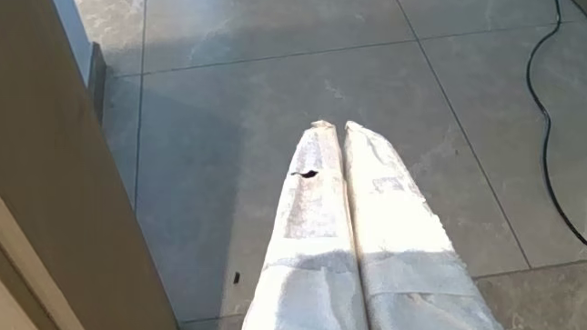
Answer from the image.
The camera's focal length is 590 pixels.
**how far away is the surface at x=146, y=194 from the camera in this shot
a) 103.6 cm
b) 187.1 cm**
a

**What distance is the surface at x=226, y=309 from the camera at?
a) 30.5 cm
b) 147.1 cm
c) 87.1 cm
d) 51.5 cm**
c

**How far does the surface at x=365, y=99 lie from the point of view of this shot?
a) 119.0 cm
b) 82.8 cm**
a

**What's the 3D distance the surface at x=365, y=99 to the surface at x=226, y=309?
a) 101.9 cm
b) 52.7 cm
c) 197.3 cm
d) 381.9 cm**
b

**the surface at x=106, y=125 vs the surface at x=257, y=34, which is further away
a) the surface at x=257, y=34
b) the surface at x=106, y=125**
a

